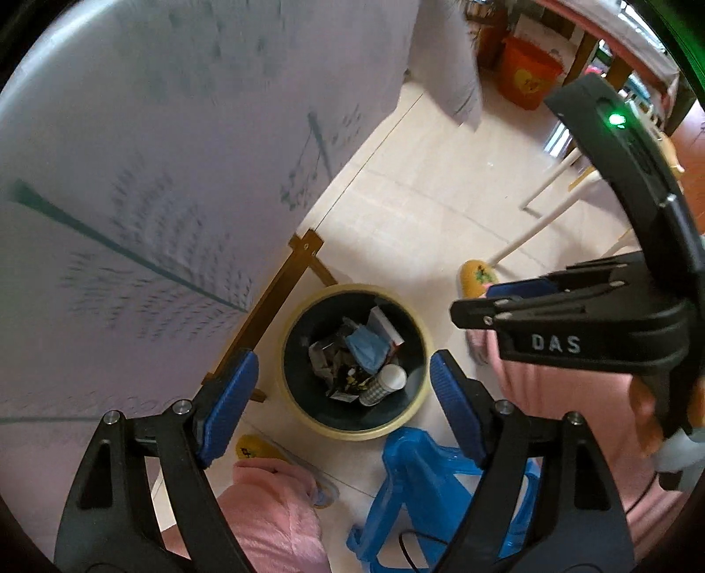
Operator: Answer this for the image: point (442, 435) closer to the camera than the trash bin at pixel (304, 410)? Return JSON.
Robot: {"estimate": false}
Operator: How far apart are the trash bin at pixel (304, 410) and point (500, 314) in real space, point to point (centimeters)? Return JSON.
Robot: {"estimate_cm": 40.0}
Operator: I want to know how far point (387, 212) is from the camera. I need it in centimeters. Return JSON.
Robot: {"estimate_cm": 79.8}
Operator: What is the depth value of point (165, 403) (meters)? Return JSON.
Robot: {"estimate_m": 0.136}
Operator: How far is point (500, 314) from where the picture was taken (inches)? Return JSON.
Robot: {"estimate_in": 4.5}
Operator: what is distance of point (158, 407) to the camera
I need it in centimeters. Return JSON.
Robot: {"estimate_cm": 13.0}
